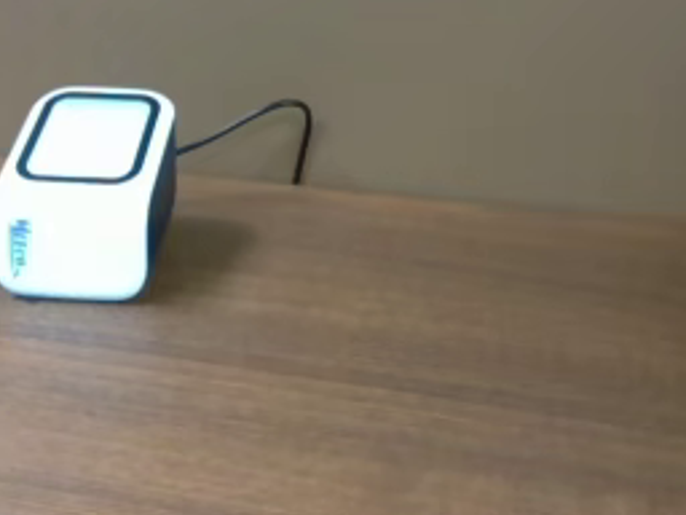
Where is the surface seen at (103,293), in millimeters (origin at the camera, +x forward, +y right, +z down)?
(488, -134, 20)

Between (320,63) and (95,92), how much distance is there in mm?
157

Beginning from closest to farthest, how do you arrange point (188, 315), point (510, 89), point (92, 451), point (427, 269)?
point (92, 451) < point (188, 315) < point (427, 269) < point (510, 89)

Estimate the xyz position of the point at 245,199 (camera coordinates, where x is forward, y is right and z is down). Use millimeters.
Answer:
(619, -69, -42)

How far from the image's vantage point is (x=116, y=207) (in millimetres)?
471

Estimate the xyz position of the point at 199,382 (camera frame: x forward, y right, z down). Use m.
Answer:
(0.429, -0.070, 0.061)

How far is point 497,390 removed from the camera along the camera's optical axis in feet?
1.420

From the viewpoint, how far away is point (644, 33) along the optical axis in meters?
0.559

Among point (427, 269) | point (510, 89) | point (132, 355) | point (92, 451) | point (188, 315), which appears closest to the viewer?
point (92, 451)

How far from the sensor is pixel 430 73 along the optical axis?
1.949 ft

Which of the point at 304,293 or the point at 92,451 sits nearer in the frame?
the point at 92,451

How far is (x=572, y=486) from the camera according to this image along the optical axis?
37.3 centimetres

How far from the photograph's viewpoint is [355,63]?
0.598 m

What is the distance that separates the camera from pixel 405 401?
421mm

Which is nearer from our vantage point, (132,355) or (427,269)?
(132,355)

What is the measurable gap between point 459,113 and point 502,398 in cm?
24.6

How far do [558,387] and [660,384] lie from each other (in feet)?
0.172

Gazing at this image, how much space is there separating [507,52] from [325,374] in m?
0.269

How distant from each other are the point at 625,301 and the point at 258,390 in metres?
0.228

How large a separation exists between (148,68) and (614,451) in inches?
16.35

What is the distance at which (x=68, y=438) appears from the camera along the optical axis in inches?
15.34

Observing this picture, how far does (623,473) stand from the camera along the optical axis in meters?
0.383
